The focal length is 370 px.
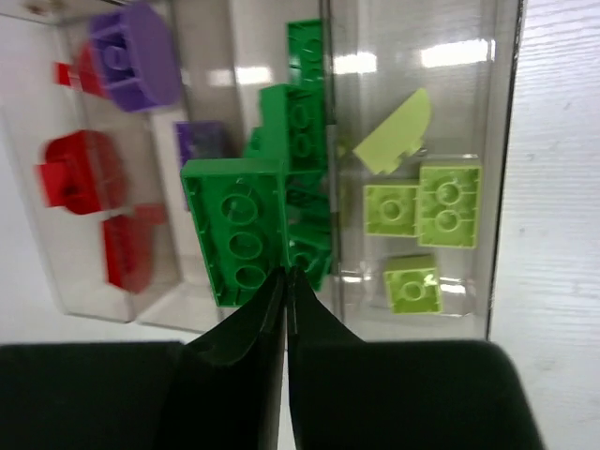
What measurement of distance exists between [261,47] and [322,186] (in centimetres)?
9.8

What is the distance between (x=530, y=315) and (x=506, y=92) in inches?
5.48

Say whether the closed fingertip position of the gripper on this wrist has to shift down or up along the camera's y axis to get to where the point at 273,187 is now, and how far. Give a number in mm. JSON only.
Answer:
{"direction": "up", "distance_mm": 33}

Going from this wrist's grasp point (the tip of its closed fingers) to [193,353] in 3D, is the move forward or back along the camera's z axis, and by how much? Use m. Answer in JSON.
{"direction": "back", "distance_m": 0.112}

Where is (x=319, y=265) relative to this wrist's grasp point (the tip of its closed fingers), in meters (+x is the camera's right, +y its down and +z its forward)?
(0.016, 0.004, 0.074)

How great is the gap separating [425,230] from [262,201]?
0.124 metres

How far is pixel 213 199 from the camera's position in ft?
0.425

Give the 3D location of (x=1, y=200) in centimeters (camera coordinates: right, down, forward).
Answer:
(-30.7, -2.8, 37.4)

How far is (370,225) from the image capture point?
229 mm

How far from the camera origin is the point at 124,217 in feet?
0.977

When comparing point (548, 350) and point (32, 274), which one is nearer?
point (548, 350)

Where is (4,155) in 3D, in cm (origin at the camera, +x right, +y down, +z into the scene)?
(-28.6, -7.0, 35.2)

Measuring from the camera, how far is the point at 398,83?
21.7 cm

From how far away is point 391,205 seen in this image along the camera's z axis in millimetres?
222

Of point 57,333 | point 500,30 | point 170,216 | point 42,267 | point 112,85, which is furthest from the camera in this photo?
point 57,333

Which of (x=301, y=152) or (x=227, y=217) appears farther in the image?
(x=301, y=152)

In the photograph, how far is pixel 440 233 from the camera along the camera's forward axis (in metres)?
0.216

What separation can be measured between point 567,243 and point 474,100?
100 mm

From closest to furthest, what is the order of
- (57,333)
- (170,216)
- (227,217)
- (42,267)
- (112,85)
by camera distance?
(227,217) → (112,85) → (170,216) → (42,267) → (57,333)

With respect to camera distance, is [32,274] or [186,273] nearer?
[186,273]

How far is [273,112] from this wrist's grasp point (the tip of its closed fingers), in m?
0.096

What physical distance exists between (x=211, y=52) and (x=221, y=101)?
0.032 m

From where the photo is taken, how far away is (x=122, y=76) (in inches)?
9.17

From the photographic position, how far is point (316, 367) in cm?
3.2

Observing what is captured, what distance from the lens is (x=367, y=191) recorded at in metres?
0.222

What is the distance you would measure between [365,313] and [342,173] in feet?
0.346

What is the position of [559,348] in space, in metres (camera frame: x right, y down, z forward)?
(0.166, 0.078, 0.236)
